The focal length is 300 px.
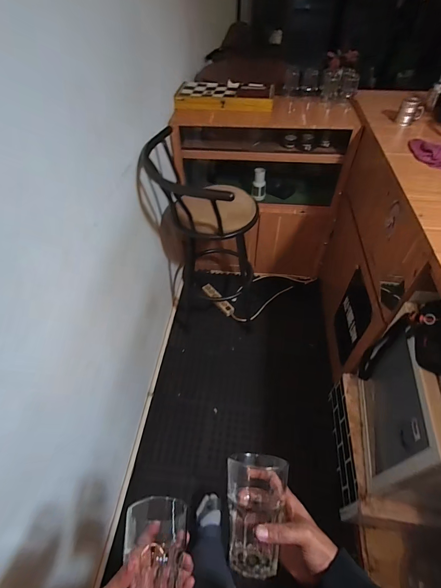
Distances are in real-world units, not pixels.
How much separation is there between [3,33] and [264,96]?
129.0cm

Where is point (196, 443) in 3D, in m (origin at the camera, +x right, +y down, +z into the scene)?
(-0.112, 0.710, 1.414)

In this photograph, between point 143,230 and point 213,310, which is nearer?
point 143,230

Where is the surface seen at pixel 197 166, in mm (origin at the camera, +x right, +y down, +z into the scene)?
(-158, -869, 2027)

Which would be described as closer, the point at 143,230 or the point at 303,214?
the point at 143,230

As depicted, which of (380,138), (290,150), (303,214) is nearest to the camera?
(380,138)

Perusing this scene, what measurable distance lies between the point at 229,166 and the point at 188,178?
11.68 inches

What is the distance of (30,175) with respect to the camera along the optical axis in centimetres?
65.1

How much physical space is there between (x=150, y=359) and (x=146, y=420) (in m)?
0.29

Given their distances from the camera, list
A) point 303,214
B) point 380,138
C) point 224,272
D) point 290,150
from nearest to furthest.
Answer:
point 380,138, point 290,150, point 303,214, point 224,272

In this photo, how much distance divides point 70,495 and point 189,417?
68.3cm

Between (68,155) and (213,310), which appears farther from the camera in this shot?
(213,310)

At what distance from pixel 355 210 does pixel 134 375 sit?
4.206 feet

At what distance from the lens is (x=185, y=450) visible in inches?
55.23

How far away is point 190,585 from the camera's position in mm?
382

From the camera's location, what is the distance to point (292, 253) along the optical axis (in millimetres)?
1936

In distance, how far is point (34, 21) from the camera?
59.7 centimetres

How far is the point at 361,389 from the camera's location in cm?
119.5

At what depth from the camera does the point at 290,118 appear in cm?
149.8

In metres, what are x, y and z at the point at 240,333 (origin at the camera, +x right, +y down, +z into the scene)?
(0.114, 0.230, 1.747)

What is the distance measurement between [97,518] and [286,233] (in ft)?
5.36

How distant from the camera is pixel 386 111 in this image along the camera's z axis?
138.5 cm

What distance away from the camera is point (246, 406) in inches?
61.74
